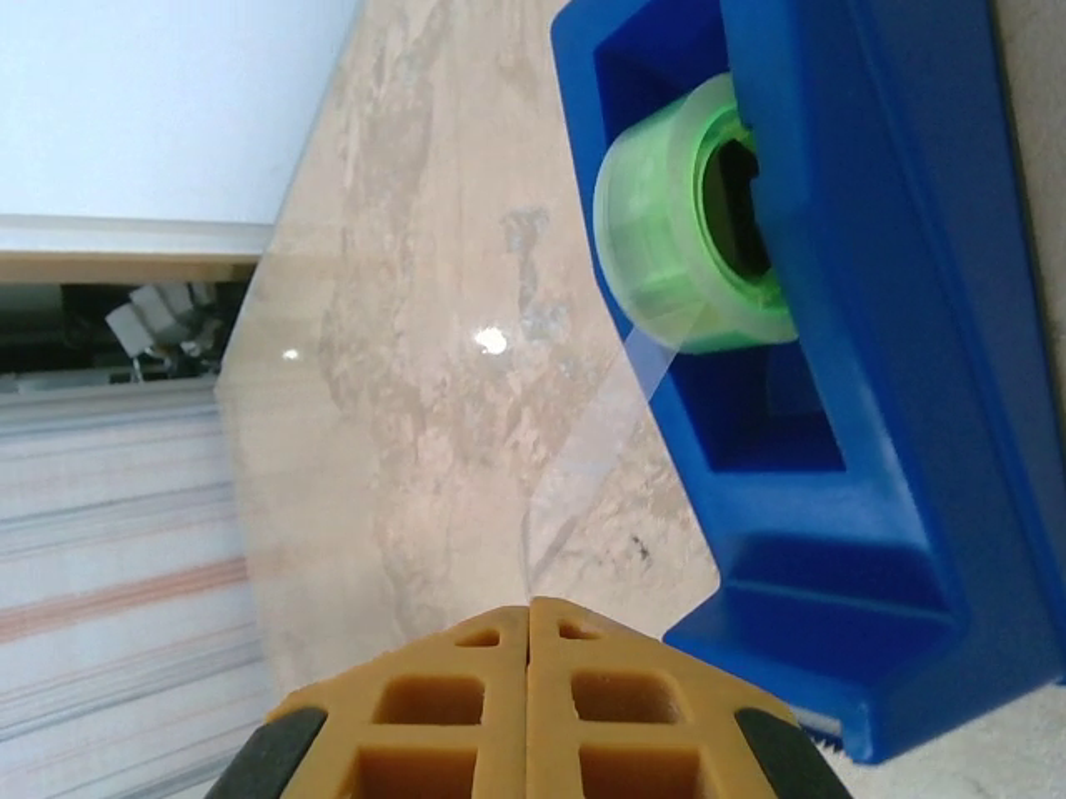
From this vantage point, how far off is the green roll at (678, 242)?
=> Around 10.2 cm.
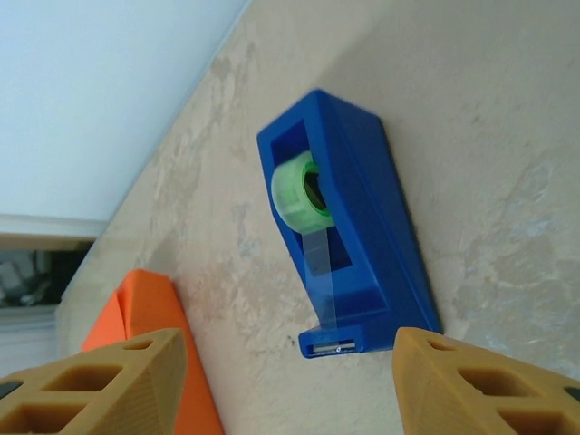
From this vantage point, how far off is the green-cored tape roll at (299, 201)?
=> Around 19.0 cm.
